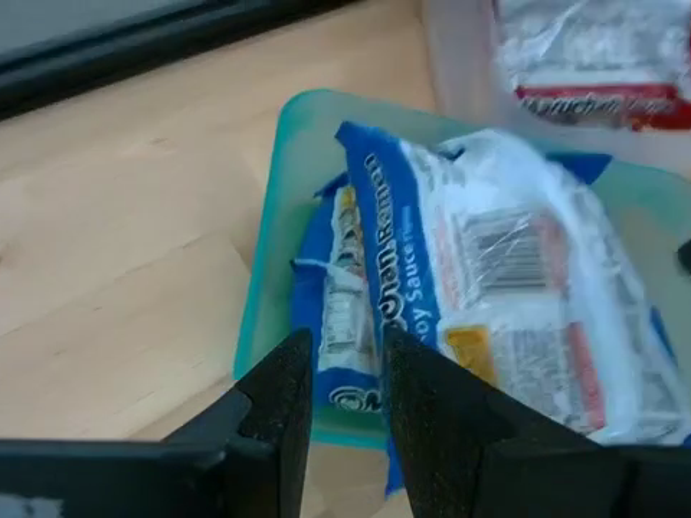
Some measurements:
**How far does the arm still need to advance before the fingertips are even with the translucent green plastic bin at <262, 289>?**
~9.3 cm

